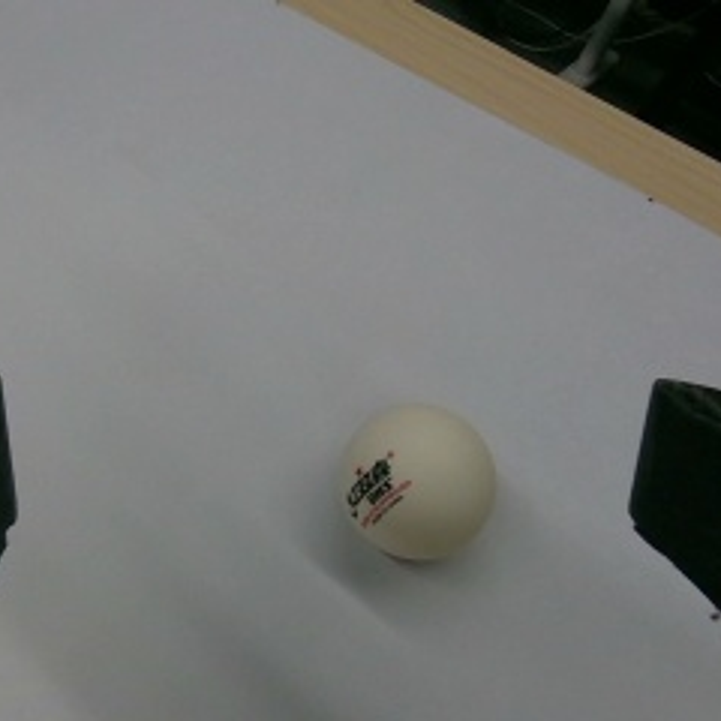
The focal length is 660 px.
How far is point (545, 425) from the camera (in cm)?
20.7
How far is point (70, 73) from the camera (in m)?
0.278
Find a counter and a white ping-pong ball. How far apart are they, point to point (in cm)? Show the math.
Counter: at (593, 136), depth ≈ 33.2 cm
White ping-pong ball: at (416, 485), depth ≈ 15.2 cm
Difference across the image ≈ 19.5 cm
Depth difference = 33.2 - 15.2 = 18.0 cm
Straight-line distance = √(difference across the image² + depth difference²) = √(19.5² + 18.0²) = 26.5 cm
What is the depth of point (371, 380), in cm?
20.9
